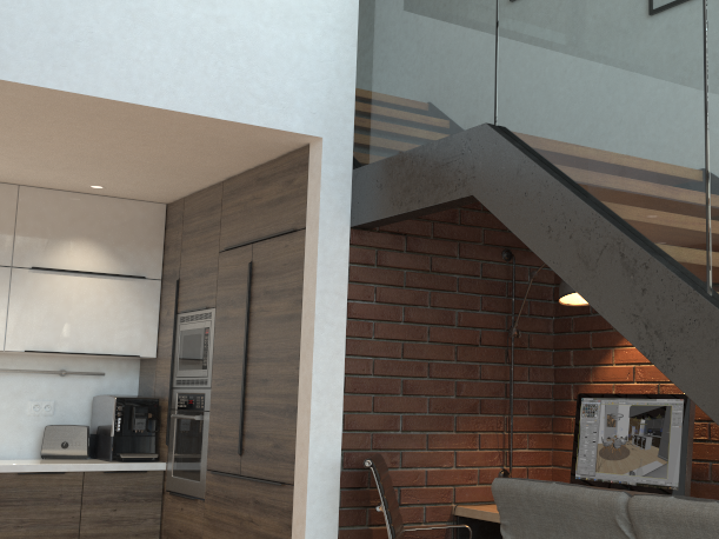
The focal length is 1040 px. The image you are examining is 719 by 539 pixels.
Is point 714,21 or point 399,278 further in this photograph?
point 399,278

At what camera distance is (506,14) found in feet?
12.9

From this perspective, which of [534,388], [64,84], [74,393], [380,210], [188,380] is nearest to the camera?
[64,84]

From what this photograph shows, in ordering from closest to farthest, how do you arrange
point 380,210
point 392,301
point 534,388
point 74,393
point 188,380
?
1. point 380,210
2. point 392,301
3. point 534,388
4. point 188,380
5. point 74,393

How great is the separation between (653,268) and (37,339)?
161 inches

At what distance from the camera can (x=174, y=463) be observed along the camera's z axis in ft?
21.6

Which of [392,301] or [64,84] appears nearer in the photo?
[64,84]

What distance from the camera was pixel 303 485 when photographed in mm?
4595

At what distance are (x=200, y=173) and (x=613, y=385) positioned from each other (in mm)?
2424

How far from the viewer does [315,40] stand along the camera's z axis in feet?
15.7

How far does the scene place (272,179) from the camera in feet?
17.1

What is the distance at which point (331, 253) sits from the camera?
4717mm

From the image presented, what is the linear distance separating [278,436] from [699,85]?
2.65 meters

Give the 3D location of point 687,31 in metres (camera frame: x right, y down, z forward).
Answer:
(1.00, -0.72, 3.08)

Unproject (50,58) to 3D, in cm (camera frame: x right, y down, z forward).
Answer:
(-121, -83, 419)

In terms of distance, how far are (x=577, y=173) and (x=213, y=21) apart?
1.88 metres

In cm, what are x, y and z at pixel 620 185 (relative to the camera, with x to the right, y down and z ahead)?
(84, -27, 328)

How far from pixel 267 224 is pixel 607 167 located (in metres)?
2.24

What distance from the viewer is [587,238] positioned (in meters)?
3.34

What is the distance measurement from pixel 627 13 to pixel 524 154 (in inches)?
24.5

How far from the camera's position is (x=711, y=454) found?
432 cm

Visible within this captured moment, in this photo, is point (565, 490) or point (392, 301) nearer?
point (565, 490)

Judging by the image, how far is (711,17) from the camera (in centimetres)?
300
